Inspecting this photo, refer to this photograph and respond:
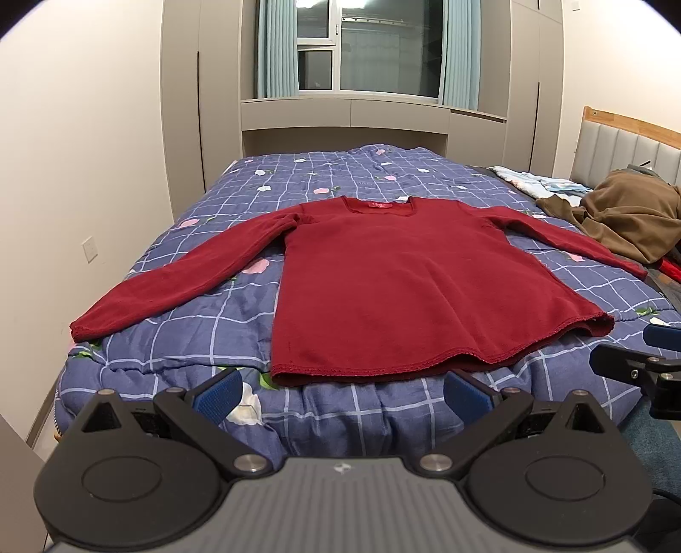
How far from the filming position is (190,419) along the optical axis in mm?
74

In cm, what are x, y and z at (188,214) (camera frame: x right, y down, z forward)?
(-36.1, -18.9, 65.7)

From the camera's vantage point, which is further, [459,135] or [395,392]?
[459,135]

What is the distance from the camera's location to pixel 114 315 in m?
0.304

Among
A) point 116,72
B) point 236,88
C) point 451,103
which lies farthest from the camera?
point 451,103

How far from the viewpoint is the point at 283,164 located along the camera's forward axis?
3.757 feet

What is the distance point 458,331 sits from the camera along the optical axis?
0.936 feet

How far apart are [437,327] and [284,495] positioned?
27.2 centimetres

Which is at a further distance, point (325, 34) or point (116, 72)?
point (325, 34)

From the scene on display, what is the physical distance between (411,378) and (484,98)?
263.8 centimetres

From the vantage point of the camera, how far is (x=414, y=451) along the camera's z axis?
0.777ft

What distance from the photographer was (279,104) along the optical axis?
1661mm

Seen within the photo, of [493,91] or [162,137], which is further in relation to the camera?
[493,91]

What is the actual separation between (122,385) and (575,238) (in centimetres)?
83.7

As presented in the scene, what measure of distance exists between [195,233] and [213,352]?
34.2 centimetres

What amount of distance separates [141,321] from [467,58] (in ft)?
9.154

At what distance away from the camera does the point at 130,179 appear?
51.70 inches

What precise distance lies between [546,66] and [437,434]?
8.822 feet

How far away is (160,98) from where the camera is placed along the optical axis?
1474 mm

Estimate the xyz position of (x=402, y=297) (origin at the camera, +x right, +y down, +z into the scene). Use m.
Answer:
(0.065, 0.002, 0.352)

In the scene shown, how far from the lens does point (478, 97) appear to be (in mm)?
2081

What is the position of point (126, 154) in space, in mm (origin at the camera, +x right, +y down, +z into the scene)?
(-1125, -733, 1235)

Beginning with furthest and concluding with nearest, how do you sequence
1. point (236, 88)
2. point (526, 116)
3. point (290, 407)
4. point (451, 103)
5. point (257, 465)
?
point (451, 103) > point (526, 116) > point (236, 88) > point (290, 407) > point (257, 465)
